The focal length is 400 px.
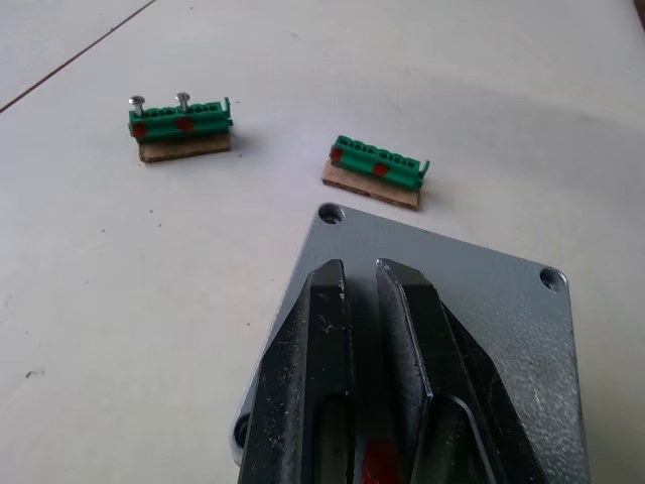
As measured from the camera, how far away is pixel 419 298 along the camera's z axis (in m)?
0.076

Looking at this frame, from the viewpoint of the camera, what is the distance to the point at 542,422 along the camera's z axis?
8.7 centimetres

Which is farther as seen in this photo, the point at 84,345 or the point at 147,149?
the point at 147,149

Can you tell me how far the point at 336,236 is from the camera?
0.112m

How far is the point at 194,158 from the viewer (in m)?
0.202

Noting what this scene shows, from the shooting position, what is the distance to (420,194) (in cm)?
20.8

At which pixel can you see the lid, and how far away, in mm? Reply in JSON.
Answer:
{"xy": [504, 319], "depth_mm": 103}

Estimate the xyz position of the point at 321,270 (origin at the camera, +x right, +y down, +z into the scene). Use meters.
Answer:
(0.000, 0.007, 0.093)

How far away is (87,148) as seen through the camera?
196 mm

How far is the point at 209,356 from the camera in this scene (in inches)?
5.70

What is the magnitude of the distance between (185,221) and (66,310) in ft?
0.192

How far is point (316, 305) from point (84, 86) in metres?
0.222

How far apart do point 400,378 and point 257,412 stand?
2.6 cm

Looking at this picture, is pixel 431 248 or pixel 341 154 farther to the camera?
pixel 341 154

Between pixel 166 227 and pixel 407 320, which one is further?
pixel 166 227

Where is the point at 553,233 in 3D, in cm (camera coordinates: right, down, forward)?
(12.0, -0.4, 20.3)

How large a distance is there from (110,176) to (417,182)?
149mm

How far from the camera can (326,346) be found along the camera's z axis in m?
0.065
